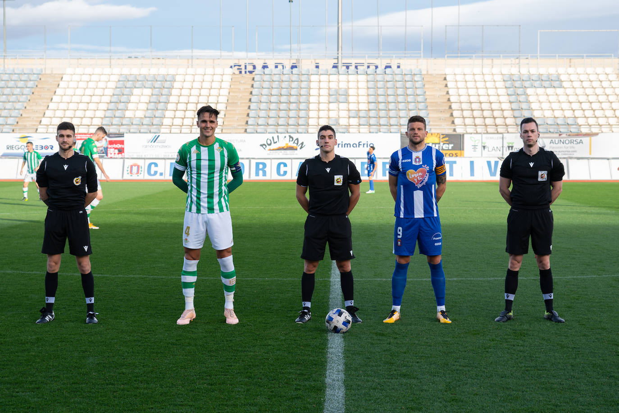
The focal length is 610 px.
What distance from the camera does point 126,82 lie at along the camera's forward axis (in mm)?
41406

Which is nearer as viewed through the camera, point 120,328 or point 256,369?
point 256,369

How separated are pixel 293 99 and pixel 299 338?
3513 centimetres

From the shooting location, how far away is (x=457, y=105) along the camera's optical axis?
38656 millimetres

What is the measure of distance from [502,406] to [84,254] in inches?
153

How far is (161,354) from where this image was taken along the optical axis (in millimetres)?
4680

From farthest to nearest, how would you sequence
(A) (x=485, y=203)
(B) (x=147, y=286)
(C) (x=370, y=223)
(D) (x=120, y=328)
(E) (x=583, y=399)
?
(A) (x=485, y=203)
(C) (x=370, y=223)
(B) (x=147, y=286)
(D) (x=120, y=328)
(E) (x=583, y=399)

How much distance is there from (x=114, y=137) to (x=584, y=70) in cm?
3210

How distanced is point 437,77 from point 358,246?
34.1 meters

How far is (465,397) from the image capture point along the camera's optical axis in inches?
152

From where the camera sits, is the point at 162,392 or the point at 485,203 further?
the point at 485,203

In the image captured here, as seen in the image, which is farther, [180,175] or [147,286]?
[147,286]

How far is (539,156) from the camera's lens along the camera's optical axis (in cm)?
558

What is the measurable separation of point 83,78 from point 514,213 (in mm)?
41114

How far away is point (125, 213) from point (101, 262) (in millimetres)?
6870

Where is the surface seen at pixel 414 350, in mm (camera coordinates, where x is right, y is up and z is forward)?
(830, -1137, 4801)

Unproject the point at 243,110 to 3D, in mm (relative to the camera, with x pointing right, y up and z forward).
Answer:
(-4200, 6052, 38312)

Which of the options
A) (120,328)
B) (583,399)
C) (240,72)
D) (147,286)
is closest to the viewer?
(583,399)

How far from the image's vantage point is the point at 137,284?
7.23m

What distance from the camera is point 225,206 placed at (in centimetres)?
555

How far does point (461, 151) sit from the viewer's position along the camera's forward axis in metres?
31.3

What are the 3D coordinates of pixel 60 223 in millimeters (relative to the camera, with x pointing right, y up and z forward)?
(-2293, -160, 5574)

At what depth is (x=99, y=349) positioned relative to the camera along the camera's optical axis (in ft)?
15.8
